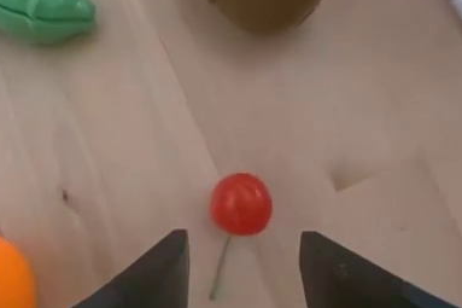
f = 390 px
remaining end effector advance to the thin stem near [223, 255]?

around 5.7 centimeters

Which vertical way does the arm shift, in its camera's picture, to aim straight at the thin stem near [223, 255]?

down

Which side of the fingers is the thin stem near [223, 255] on, and how far over?

left 0.7 centimeters

